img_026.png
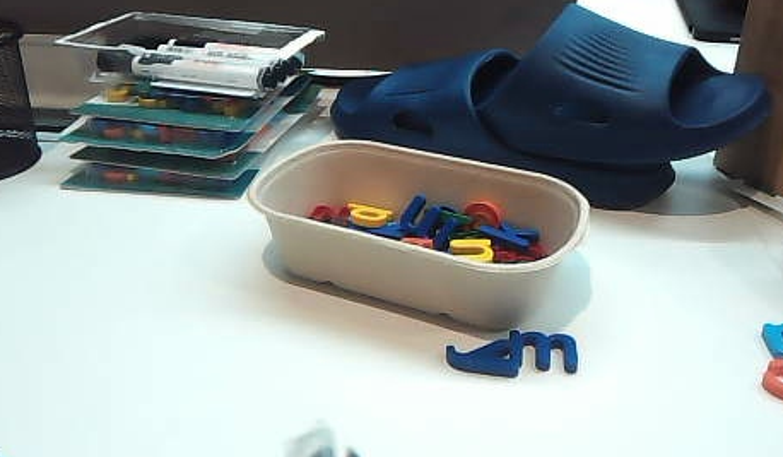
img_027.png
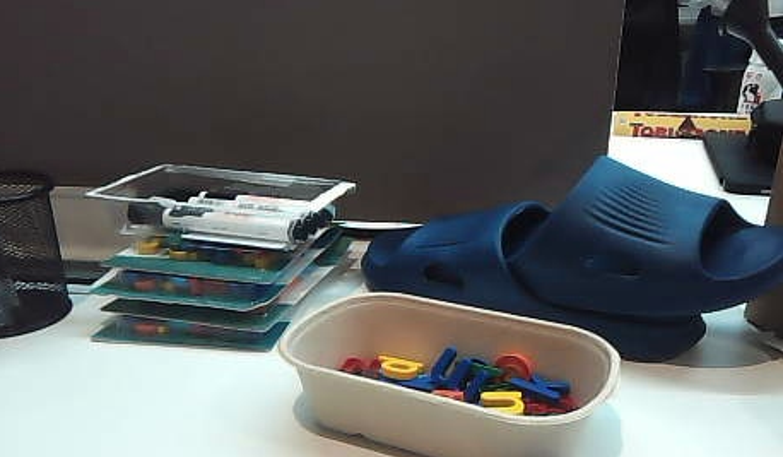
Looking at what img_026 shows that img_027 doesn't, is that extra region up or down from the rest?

down

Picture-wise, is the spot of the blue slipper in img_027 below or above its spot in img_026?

below

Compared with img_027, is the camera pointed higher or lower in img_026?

lower

